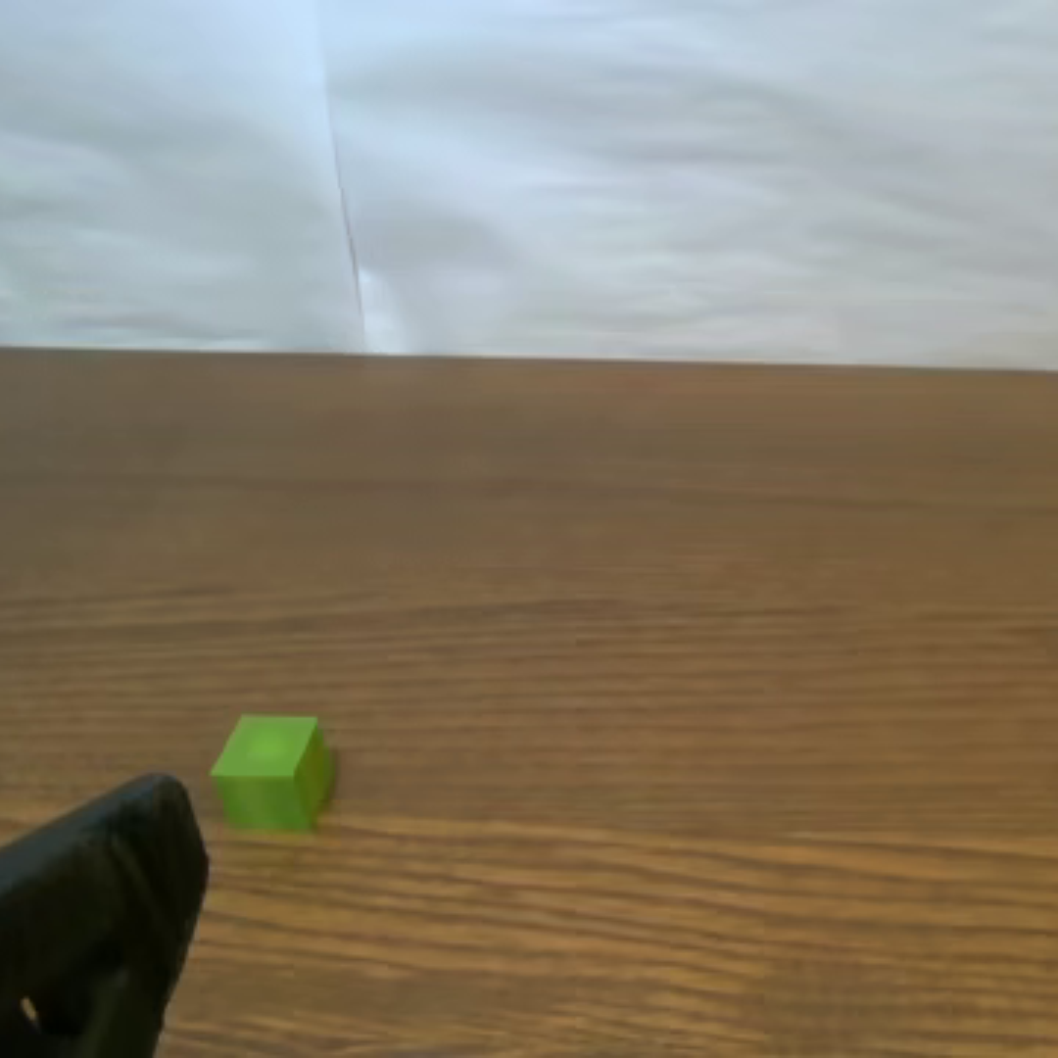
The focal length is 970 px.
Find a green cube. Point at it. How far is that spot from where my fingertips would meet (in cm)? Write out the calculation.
Where the fingertips would meet: at (668, 835), depth ≈ 9.9 cm
Green cube: at (274, 759), depth ≈ 29.9 cm
Forward = object depth − fingertip depth = 29.9 − 9.9 = 20.0 cm
Right of the fingertips ≈ -12.2 cm
Down from the fingertips ≈ 3.8 cm
Total distance = √(forward² + right² + down²) = √(20.0² + (-12.2)² + 3.8²) = 23.7 cm
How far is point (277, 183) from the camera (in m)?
0.590
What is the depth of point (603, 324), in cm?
63.2
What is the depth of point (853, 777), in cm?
33.1
